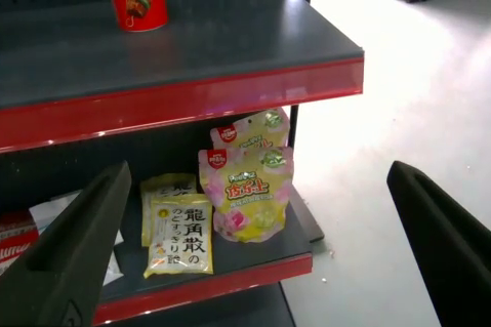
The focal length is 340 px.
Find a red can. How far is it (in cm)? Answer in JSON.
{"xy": [142, 15], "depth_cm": 41.9}
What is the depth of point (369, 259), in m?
1.326
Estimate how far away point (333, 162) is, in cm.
170.0
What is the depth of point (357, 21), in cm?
267.4
